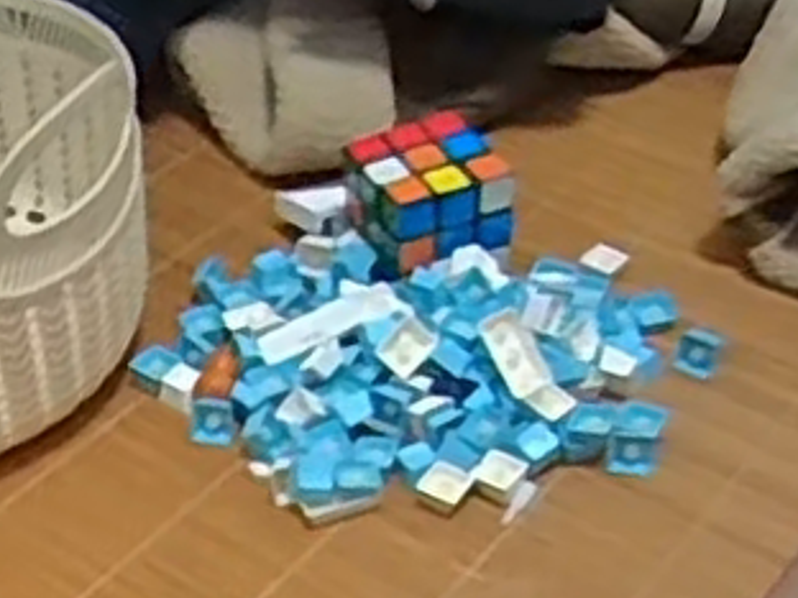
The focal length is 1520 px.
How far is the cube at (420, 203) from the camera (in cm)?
71.5
